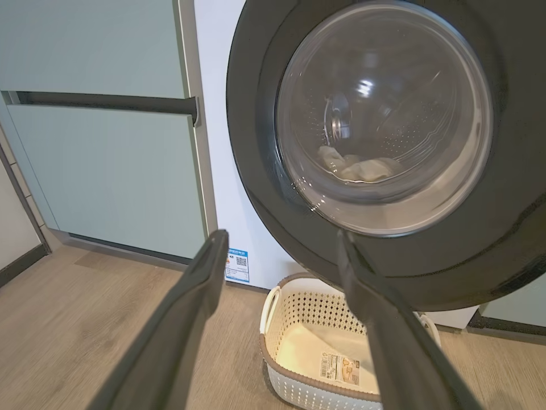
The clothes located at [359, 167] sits 49.5 centimeters from the camera.
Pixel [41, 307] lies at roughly 77.4 centimeters from the camera.
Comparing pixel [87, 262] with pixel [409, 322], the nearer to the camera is pixel [409, 322].
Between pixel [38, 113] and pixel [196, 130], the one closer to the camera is pixel [196, 130].
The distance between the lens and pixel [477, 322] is 60.3 centimeters.
